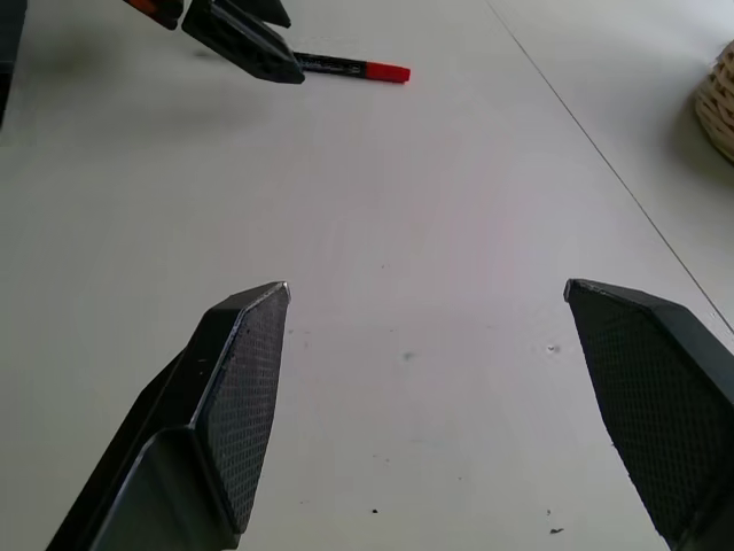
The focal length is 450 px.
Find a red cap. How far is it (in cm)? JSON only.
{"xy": [375, 71], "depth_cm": 34.9}
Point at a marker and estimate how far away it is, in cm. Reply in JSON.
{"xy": [317, 63], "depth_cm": 34.1}
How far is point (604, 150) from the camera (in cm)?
35.6
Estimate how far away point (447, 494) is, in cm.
18.2
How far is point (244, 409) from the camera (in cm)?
7.2
